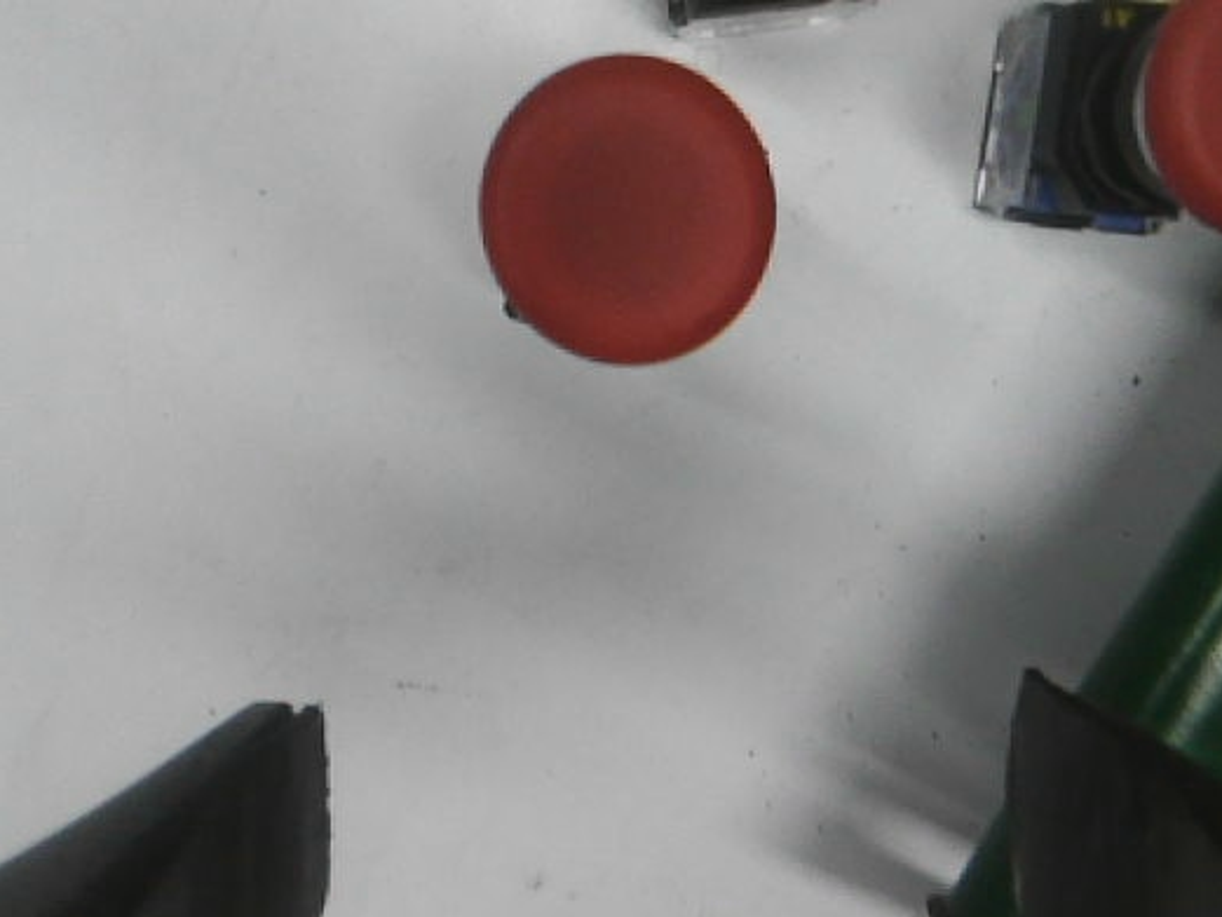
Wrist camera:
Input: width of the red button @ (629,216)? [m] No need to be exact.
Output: About 0.04 meters
